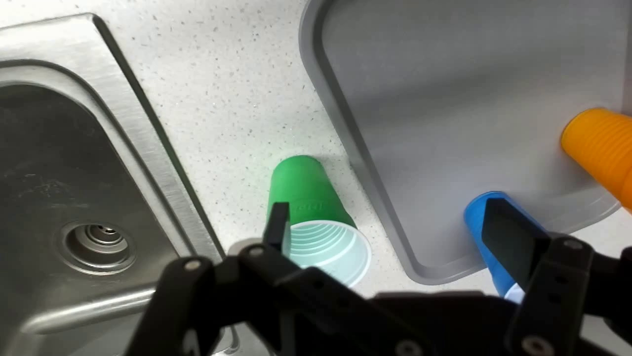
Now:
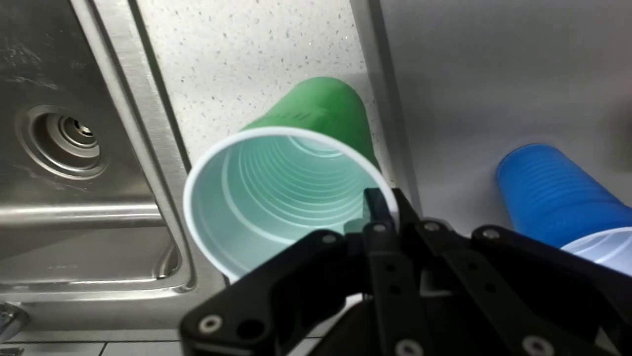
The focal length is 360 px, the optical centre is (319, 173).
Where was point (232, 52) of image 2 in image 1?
[255, 178]
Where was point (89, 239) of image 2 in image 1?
[131, 325]
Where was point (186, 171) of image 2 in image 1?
hidden
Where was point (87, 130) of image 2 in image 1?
[109, 229]
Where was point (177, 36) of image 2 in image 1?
[212, 175]
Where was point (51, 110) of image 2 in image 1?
[82, 223]
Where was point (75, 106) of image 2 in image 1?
[105, 216]
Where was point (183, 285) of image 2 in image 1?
[229, 347]
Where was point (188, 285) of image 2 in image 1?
[233, 346]
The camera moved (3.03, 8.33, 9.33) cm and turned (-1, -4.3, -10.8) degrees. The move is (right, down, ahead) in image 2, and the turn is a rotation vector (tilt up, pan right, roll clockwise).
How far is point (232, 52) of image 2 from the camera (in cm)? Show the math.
Same point in image 1: (255, 178)
Lens distortion: small
Without the rotation = (255, 178) rotated by (1, 4.3, 10.8) degrees = (283, 162)
Shift in y = 162 - 52 = 110 px
Pixels from centre = 162 - 173 = -11 px
Depth = (focal length · move down - pixels from centre · move ahead) / shift = (360 · 8.33 - (-11) · 9.33) / 110 = (2998.8 - (-102.63)) / 110 = 3101.43 / 110 = 28.2 cm
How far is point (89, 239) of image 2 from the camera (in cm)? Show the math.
Same point in image 1: (131, 325)
Lens distortion: small
Without the rotation = (131, 325) rotated by (1, 4.3, 10.8) degrees = (142, 278)
Shift in x = 142 - 89 = 53 px
Pixels from centre = 142 - 319 = -177 px
Depth = (focal length · move right - pixels from centre · move ahead) / shift = (360 · 3.03 - (-177) · 9.33) / 53 = (1090.8 - (-1651.41)) / 53 = 2742.21 / 53 = 51.7 cm
